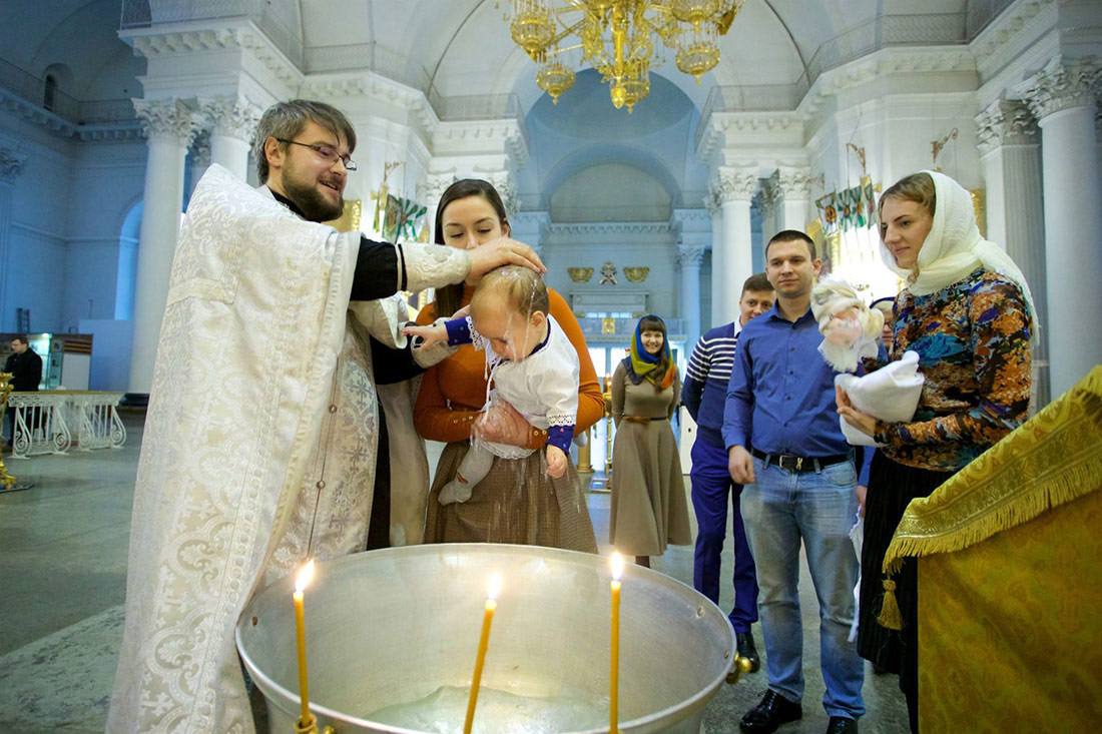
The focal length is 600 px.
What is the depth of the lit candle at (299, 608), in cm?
62.4
